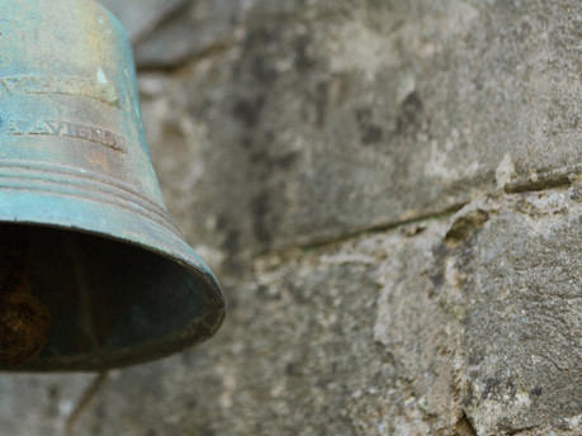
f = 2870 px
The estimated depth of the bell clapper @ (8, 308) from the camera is 38.0 inches.
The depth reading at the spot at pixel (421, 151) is 40.6 inches.
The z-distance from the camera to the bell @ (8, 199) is 35.8 inches.
